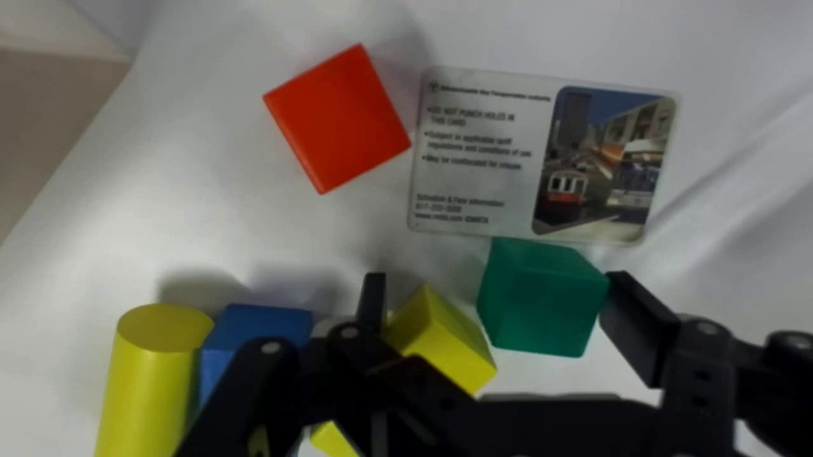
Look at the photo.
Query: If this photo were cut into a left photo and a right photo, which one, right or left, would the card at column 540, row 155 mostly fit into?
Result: right
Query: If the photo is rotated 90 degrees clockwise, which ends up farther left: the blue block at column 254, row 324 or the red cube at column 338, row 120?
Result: the blue block
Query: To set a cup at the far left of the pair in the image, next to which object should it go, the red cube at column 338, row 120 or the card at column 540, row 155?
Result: the red cube
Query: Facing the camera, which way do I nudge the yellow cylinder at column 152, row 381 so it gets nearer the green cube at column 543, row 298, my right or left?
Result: left
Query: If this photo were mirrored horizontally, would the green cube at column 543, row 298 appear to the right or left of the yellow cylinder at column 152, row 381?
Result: left
